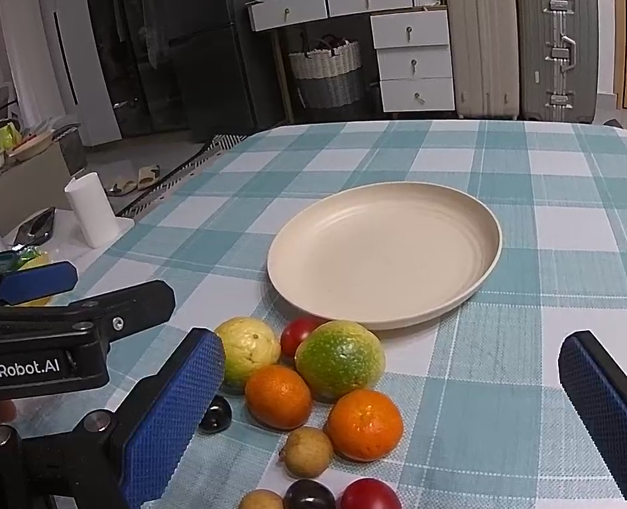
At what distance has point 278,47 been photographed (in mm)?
2272

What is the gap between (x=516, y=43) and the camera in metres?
1.588

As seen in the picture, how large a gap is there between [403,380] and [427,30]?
199.2 cm

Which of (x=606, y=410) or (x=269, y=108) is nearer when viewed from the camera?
(x=606, y=410)

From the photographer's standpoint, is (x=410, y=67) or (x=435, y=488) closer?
(x=435, y=488)

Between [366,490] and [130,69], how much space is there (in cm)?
338.5

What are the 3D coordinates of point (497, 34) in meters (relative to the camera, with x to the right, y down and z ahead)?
(0.853, -1.067, 1.610)

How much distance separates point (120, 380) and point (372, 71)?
7.325ft

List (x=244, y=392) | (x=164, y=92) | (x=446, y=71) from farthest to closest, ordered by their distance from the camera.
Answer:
(x=164, y=92), (x=446, y=71), (x=244, y=392)

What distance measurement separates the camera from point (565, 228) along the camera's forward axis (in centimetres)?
33.8

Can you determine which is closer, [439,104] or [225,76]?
[439,104]

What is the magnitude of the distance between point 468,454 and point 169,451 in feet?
0.598

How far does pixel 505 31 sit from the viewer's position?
158.2 centimetres

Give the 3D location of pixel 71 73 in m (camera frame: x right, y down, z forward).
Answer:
(-2.224, -1.491, 2.866)

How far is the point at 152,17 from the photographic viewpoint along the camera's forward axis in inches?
93.28

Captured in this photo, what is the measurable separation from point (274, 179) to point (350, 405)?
1.306ft

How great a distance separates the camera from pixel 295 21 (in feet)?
6.697

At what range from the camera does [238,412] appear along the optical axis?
25.5 centimetres

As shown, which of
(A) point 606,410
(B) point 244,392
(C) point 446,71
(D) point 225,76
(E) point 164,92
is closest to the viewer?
(A) point 606,410

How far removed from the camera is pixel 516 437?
0.652 ft

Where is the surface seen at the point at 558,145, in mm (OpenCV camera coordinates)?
(340, -153, 482)

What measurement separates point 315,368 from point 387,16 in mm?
2057

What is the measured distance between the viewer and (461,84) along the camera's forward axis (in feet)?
6.056
